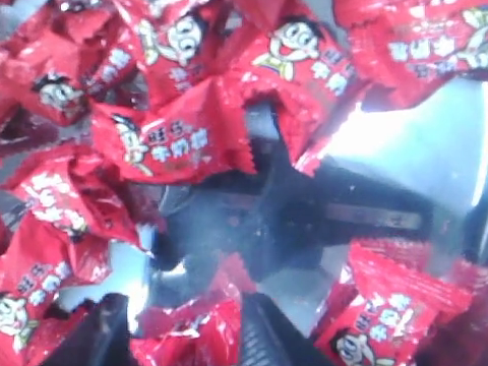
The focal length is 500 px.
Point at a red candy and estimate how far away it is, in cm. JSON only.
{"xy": [189, 140], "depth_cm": 11.6}
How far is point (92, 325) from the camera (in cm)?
9.8
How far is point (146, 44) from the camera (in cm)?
11.0
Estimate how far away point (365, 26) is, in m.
0.117
